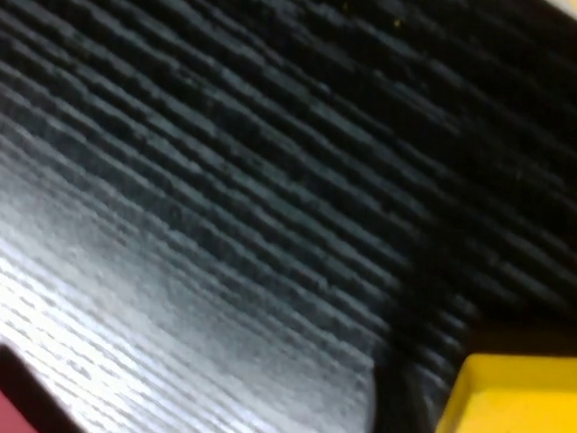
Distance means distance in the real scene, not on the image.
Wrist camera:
A straight line from the spot at pixel (314, 403) to the spot at pixel (446, 88) would be 61 mm long.
The spot at pixel (314, 403) appears at a camera distance of 130 mm.
The spot at pixel (534, 5) lies at a distance from the spot at pixel (103, 172) of about 73 mm.
